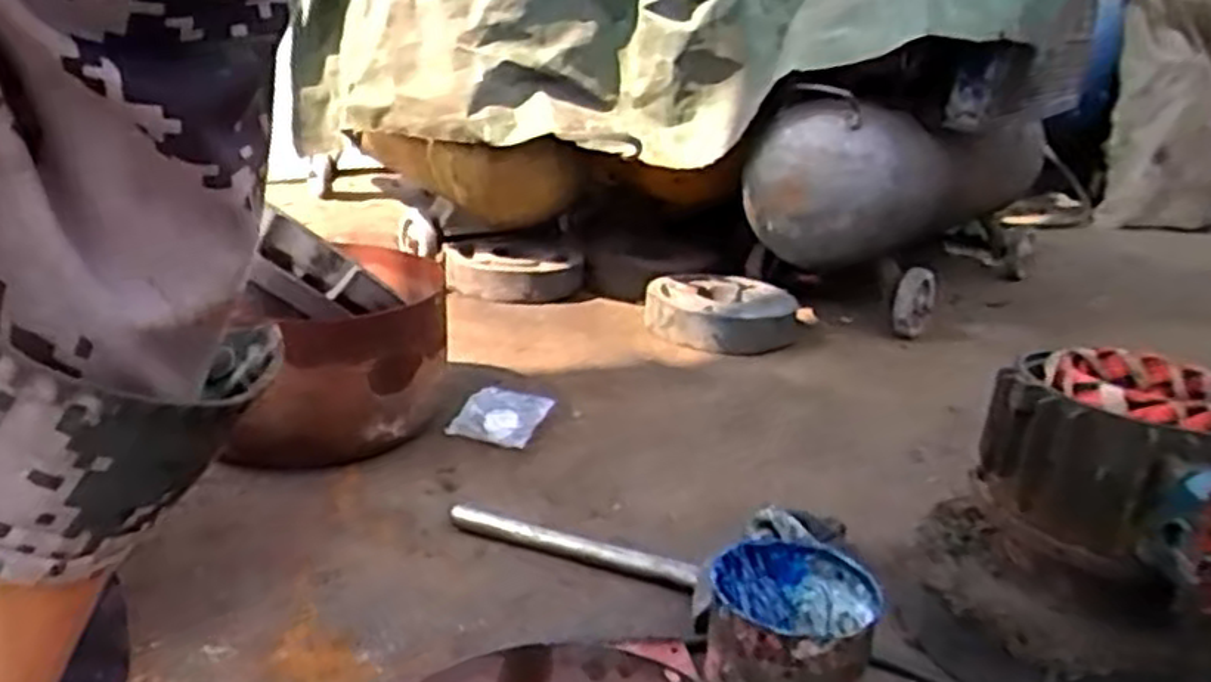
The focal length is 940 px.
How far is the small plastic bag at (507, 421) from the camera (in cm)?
113.8
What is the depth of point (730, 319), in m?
1.522
